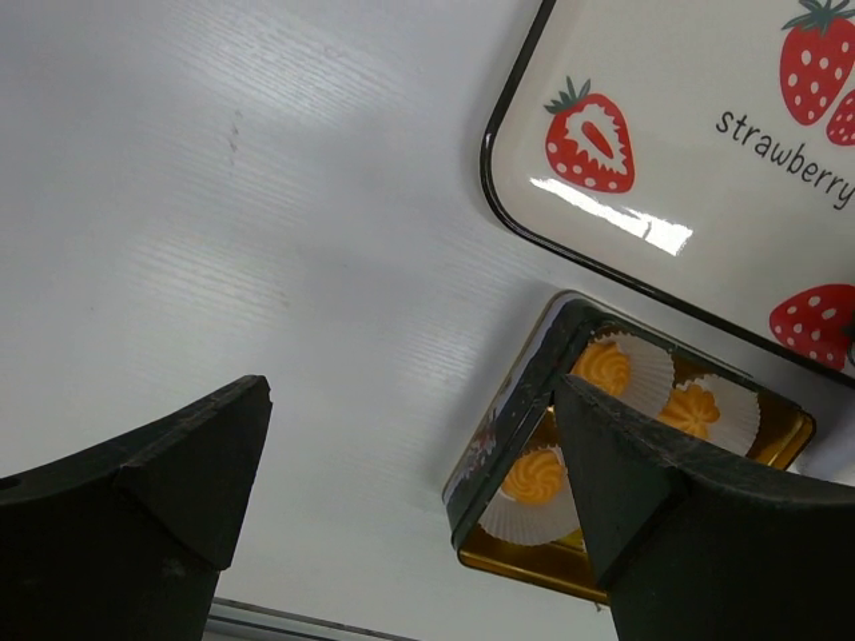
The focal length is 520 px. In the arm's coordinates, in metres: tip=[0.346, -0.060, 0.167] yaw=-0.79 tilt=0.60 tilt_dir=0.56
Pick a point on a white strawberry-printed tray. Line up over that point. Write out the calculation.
White strawberry-printed tray: at (695, 200)
Where the gripper would land: (380, 276)
Gap right in the image ~ 0.184 m
Gap up in the image ~ 0.038 m
Image right, in the arm's axes = (cos(yaw), sin(yaw)) = (cos(-0.79), sin(-0.79)) = (0.704, -0.710)
Image up, in the arm's axes = (-sin(yaw), cos(yaw)) = (0.710, 0.704)
Move = gap right * image right + gap up * image up = 0.184 * (0.704, -0.710) + 0.038 * (0.710, 0.704) = (0.157, -0.104) m
Target = tip + move = (0.346, -0.060) + (0.157, -0.104) = (0.503, -0.164) m
Distance to move = sqrt(0.157**2 + (-0.104)**2) = 0.188 m
Lined up already (within 0.02 m)? 0.188 >= 0.02, so no
